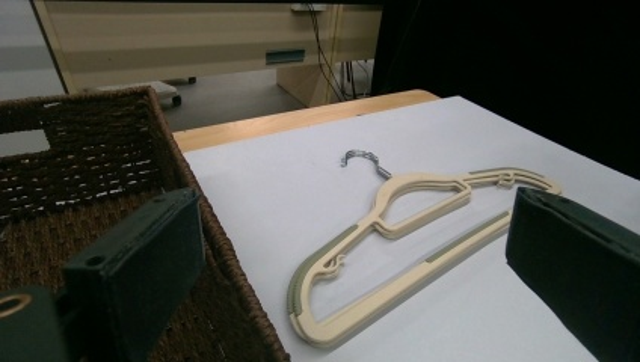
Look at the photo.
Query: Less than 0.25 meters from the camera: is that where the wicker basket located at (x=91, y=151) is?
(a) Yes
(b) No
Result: b
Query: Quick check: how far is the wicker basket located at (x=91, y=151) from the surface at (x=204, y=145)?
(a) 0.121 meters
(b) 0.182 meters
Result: b
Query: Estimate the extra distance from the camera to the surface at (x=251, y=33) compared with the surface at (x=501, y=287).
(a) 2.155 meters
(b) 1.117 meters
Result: b
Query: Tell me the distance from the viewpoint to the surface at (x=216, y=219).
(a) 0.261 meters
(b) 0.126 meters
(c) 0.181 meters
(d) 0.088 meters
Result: c
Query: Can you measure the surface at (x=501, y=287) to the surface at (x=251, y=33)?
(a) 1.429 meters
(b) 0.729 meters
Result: a
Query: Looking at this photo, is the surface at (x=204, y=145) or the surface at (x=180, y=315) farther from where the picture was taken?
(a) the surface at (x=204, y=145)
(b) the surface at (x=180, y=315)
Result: a
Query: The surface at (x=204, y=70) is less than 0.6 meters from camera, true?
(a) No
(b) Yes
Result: a
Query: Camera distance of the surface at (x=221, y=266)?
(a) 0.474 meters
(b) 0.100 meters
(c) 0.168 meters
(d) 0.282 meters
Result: c
